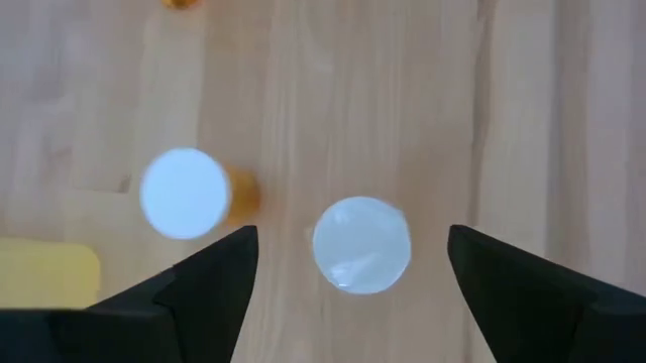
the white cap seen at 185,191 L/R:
Left
